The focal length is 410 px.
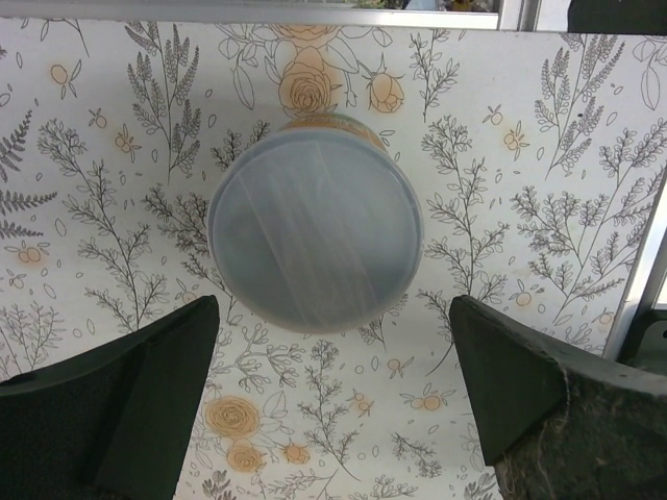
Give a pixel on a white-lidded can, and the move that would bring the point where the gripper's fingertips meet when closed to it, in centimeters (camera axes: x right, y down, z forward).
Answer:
(315,243), offset (-0.7, -2.2, -1.1)

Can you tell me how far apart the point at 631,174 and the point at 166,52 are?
0.25 meters

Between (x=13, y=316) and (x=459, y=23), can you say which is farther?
(x=13, y=316)

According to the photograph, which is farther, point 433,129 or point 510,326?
point 433,129

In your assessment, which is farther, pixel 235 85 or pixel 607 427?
pixel 235 85

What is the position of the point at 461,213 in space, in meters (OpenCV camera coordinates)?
(0.068, -0.023, 0.224)

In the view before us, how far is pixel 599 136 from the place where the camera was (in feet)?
0.68

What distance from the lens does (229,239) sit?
14.2 centimetres

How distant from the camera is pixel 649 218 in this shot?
22.3cm

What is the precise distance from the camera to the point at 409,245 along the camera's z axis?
142 millimetres

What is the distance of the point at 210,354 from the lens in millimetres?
143

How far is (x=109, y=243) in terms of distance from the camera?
0.24m

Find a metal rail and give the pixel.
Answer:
(314,11)

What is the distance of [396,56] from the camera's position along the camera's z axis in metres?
0.20

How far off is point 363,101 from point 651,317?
0.21 m

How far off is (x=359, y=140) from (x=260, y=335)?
16.6 cm

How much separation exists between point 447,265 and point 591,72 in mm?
119

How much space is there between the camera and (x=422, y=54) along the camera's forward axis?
0.19 m

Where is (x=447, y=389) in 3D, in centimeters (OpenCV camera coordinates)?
(7.4, 9.0, 27.2)
